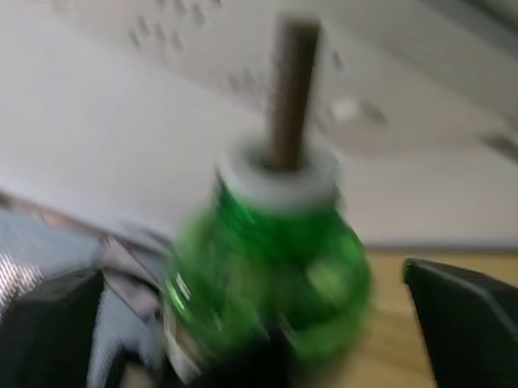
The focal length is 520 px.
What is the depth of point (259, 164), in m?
0.095
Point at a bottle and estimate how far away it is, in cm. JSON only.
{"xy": [269, 257], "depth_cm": 9.2}
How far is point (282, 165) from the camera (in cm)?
9.0
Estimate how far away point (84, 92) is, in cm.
32.4
